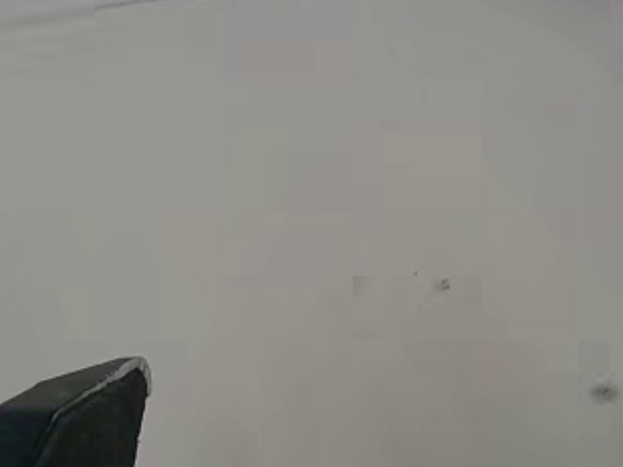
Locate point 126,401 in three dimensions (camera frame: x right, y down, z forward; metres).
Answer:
(-0.022, 0.020, 0.094)

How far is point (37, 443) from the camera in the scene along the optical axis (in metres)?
0.070

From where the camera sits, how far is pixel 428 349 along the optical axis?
0.172 meters

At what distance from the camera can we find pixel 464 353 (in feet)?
0.562

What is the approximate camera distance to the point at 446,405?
162 millimetres

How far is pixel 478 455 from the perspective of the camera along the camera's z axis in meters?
0.153

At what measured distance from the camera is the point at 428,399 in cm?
16.3

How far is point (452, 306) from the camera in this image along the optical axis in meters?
0.181

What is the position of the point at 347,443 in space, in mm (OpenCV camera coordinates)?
(7, 42, 156)

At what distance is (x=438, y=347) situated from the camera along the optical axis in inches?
6.80

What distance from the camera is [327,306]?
0.182m
